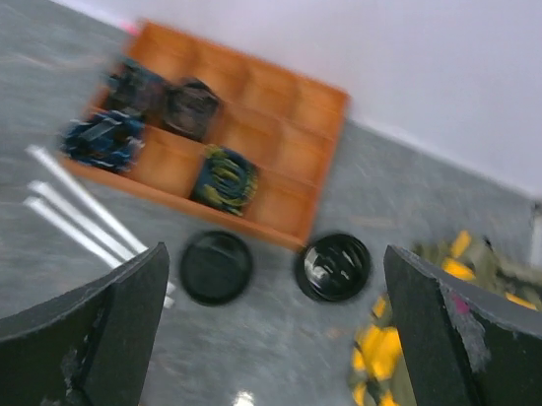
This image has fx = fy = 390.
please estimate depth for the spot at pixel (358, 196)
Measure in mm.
608 mm
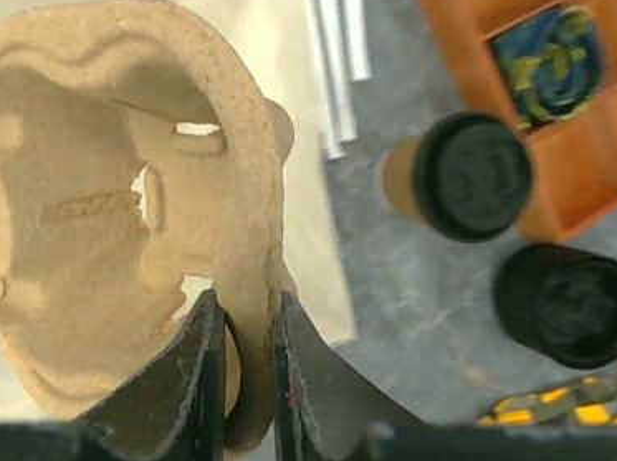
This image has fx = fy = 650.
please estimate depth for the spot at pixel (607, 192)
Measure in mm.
564 mm
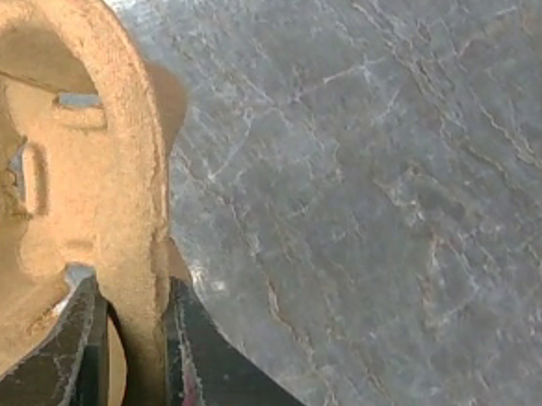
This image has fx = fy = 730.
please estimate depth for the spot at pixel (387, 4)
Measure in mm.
383 mm
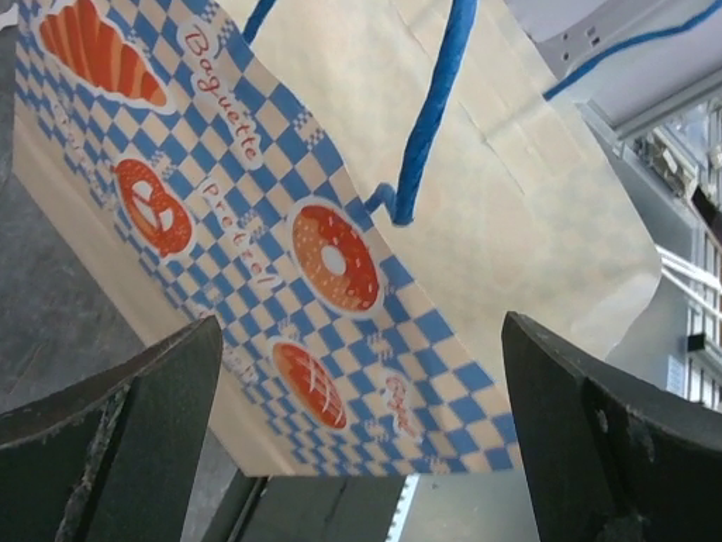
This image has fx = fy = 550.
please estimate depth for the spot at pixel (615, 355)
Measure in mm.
705 mm
